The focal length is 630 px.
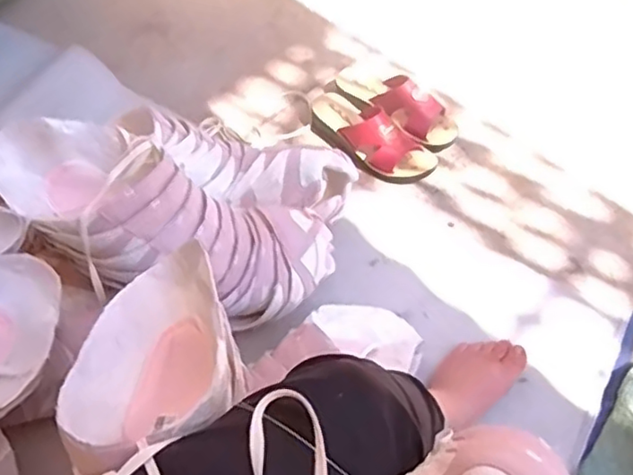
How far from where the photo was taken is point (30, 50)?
108.0 cm

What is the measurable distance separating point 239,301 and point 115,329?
237 millimetres

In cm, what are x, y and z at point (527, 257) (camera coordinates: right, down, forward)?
(31.0, 3.0, 93.2)

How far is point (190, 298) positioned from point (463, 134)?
0.69m

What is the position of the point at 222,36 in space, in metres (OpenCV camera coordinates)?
(-0.176, -0.377, 1.190)

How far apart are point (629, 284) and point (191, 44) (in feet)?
2.81

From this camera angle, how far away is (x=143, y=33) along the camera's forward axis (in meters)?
1.17

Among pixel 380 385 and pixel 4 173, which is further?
pixel 4 173

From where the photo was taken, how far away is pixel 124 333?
552 millimetres

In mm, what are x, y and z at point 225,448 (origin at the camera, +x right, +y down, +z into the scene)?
(-56, 129, 388)

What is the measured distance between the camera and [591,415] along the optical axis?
81.1 centimetres

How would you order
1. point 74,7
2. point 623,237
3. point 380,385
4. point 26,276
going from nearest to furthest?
point 380,385 < point 26,276 < point 623,237 < point 74,7

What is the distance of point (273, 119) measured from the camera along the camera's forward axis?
42.36 inches

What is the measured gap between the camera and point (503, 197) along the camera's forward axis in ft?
3.26

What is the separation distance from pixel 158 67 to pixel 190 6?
0.13 meters

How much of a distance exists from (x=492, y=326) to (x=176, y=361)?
491mm

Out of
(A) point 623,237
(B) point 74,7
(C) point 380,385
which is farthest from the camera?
(B) point 74,7

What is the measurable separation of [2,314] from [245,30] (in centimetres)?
73.0

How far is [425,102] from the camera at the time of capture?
1.01m

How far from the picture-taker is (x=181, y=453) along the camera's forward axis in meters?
0.40

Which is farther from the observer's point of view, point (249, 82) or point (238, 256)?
point (249, 82)

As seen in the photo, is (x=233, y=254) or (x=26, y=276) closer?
(x=26, y=276)

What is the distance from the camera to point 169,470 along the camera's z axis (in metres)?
0.40
